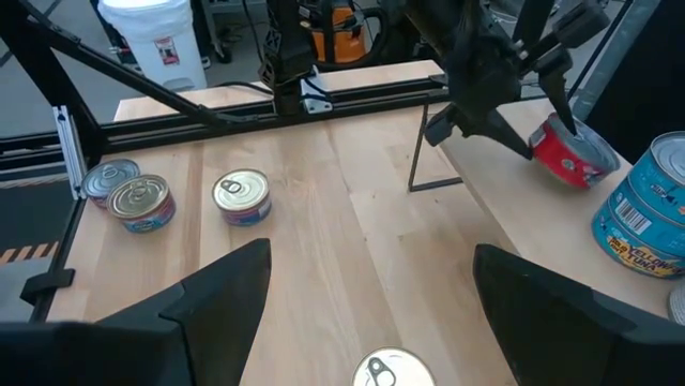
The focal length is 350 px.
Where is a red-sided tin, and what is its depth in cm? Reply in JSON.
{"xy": [576, 156], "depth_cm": 33.8}
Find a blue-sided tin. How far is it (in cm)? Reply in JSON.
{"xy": [657, 231], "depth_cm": 27.2}
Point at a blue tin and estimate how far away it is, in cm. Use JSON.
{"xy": [648, 261], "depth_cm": 28.9}
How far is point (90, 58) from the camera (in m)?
0.519
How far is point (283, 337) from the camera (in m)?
0.411
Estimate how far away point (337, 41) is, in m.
1.998
